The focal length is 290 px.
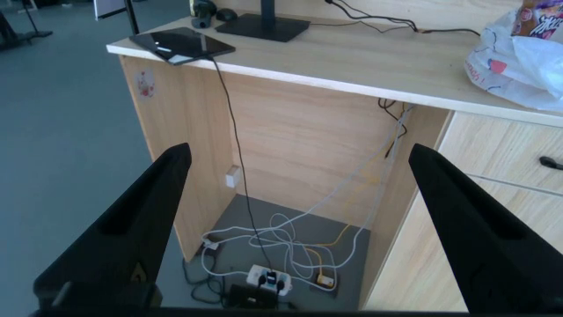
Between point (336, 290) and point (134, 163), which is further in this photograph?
point (134, 163)

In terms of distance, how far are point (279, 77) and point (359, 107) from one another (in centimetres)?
49.6

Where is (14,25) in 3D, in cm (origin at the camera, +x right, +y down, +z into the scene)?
(-248.7, -131.2, 267.7)

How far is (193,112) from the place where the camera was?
932 mm

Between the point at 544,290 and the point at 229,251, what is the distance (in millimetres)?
1212

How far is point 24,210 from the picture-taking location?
1.33m

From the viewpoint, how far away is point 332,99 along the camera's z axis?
0.96 m

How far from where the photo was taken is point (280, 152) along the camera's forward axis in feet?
3.87

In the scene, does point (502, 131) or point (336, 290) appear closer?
point (502, 131)

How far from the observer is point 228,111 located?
3.704ft

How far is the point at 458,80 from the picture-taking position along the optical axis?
0.52 metres

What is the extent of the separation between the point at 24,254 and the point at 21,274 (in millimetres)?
92

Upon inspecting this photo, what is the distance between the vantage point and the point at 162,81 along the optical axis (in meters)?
0.77

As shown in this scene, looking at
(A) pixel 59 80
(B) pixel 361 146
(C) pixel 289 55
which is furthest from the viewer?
(A) pixel 59 80

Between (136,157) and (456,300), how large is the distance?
1.55 m

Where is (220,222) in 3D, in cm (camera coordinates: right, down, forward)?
(-28.0, 25.0, 130.7)

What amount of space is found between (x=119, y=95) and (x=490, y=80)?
2141 millimetres

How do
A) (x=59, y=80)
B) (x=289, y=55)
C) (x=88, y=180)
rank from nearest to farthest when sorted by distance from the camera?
(x=289, y=55)
(x=88, y=180)
(x=59, y=80)

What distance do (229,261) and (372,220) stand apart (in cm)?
62.3

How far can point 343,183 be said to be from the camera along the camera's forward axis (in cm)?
117.5

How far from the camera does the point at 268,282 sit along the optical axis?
1084mm

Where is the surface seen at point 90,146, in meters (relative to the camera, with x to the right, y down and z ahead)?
(-1.095, -0.117, 1.638)
